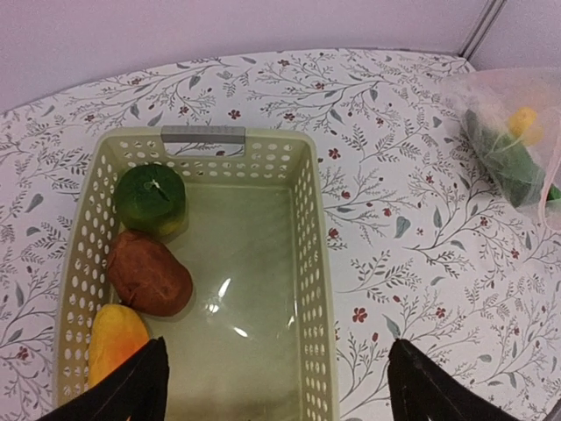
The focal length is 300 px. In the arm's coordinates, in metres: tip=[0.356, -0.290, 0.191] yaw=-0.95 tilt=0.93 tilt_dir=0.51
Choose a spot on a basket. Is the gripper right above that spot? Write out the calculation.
Basket: at (252, 348)
Where the gripper would land: (251, 353)
Offset right in the image ~ 0.001 m
Offset up in the image ~ 0.004 m
Image right, in the arm's axes = (cos(yaw), sin(yaw)) = (cos(-0.95), sin(-0.95)) = (0.582, -0.813)
Image up, in the arm's axes = (-sin(yaw), cos(yaw)) = (0.813, 0.582)
Move = offset right * image right + offset up * image up = 0.001 * (0.582, -0.813) + 0.004 * (0.813, 0.582) = (0.004, 0.002) m
Target = tip + move = (0.356, -0.290) + (0.004, 0.002) = (0.360, -0.288) m
Length of the move = sqrt(0.004**2 + 0.002**2) = 0.004 m
Lined up (within 0.02 m)? 0.004 < 0.02, so yes
